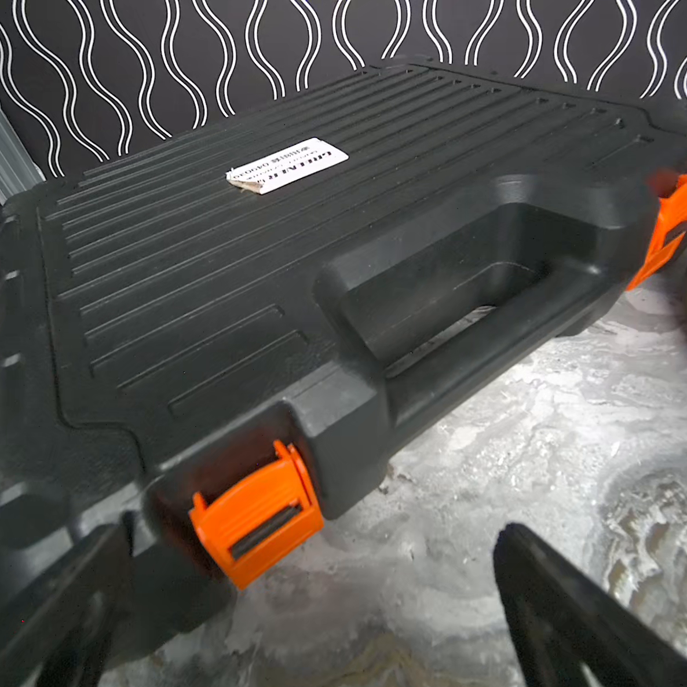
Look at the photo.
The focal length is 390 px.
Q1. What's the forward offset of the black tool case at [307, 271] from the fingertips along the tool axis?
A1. Roughly 8.2 cm ahead of the tips.

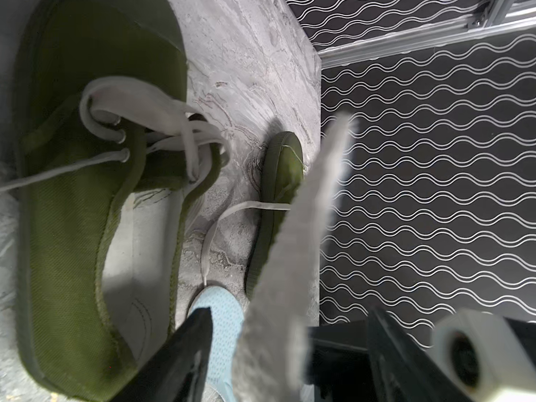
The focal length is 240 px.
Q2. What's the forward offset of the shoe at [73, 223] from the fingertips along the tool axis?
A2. Roughly 5.1 cm ahead of the tips.

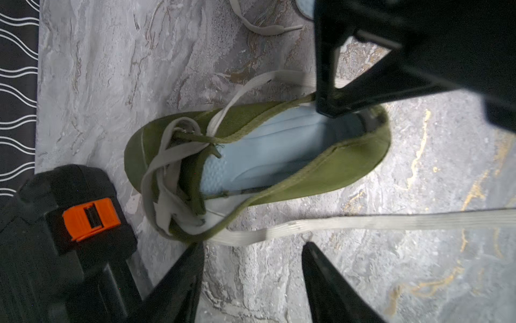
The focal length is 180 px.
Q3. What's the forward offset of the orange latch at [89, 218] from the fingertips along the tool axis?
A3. Roughly 9.1 cm ahead of the tips.

